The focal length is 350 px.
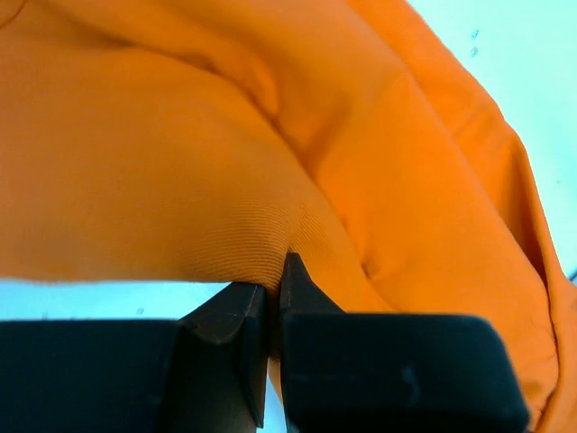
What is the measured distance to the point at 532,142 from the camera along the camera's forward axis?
0.893ft

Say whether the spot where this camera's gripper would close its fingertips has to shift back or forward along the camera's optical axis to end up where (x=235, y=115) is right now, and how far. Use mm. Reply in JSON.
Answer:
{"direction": "forward", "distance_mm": 31}

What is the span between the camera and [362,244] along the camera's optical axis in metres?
0.224

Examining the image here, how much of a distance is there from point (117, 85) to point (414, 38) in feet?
0.578

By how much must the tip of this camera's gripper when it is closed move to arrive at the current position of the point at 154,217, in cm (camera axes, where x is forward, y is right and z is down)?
(1.5, -5.8, -1.8)

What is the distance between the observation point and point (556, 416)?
28.0cm

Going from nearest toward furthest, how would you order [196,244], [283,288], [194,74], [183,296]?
[283,288], [196,244], [194,74], [183,296]

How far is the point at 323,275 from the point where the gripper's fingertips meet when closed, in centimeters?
4.0

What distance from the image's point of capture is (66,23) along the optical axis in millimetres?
173

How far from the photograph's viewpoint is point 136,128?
16.9cm

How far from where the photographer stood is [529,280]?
0.250m

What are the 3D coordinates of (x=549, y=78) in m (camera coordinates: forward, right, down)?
(0.263, 0.195, -0.108)

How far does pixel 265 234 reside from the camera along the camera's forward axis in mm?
140

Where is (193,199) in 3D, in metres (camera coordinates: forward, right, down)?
(0.162, -0.045, -0.010)

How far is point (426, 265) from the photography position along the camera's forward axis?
234mm

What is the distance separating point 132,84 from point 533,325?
0.307m

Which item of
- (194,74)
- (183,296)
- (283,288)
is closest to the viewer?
(283,288)

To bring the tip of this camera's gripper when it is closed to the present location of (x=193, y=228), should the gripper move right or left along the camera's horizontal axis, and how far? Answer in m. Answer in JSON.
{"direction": "left", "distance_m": 0.037}

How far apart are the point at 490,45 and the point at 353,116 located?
0.138 meters

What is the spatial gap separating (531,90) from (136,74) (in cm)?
27.3

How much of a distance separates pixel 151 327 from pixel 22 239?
17.0cm

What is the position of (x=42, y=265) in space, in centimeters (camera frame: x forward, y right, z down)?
(17.1, -12.2, 2.2)

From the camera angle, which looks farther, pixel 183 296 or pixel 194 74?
pixel 183 296

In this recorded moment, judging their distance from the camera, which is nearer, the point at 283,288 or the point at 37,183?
the point at 283,288

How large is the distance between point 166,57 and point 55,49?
0.054m

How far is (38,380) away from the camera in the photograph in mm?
31

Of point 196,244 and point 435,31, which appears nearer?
point 196,244
